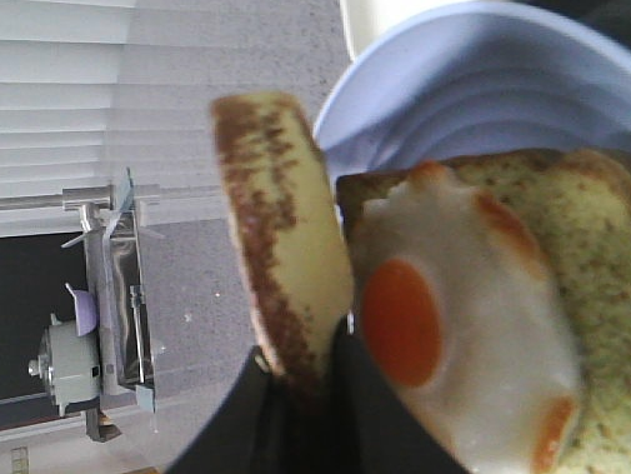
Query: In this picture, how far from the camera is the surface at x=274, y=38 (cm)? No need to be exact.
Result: Roughly 37 centimeters from the viewpoint.
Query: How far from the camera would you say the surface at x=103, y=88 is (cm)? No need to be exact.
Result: The camera is 104 centimeters from the surface at x=103, y=88.
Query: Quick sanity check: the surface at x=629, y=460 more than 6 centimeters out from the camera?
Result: Yes
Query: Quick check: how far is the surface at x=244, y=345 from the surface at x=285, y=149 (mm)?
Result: Roughly 379 millimeters in a straight line.
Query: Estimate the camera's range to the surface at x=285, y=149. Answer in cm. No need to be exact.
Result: The surface at x=285, y=149 sits about 11 centimeters away.
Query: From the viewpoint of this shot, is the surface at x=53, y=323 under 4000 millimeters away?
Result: Yes
